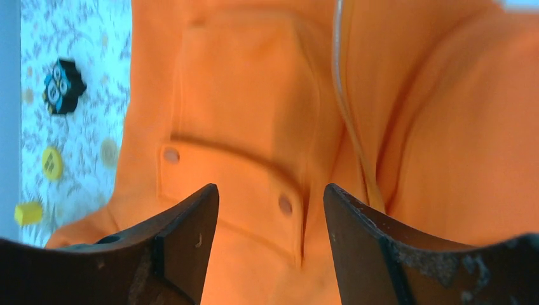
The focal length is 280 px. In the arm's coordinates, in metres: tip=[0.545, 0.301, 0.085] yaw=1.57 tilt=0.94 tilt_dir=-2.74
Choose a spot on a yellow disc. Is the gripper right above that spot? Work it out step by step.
Yellow disc: pixel (51, 161)
Going straight down, the gripper lands at: (310, 177)
Error right in the picture: about -0.407 m
Error up in the picture: about 0.001 m
Picture right, in the arm's axes = (cos(yaw), sin(yaw)) = (cos(1.57), sin(1.57)) = (0.001, 1.000)
Picture up, in the arm's axes = (-sin(yaw), cos(yaw)) = (-1.000, 0.001)
Move = error right * picture right + error up * picture up = -0.407 * (0.001, 1.000) + 0.001 * (-1.000, 0.001) = (-0.001, -0.407) m
Target = tip + move = (0.545, 0.301) + (-0.001, -0.407) = (0.544, -0.106) m
Length of the move = sqrt((-0.001)^2 + (-0.407)^2) = 0.407 m
Lined up (within 0.02 m)? 0.407 >= 0.02, so no
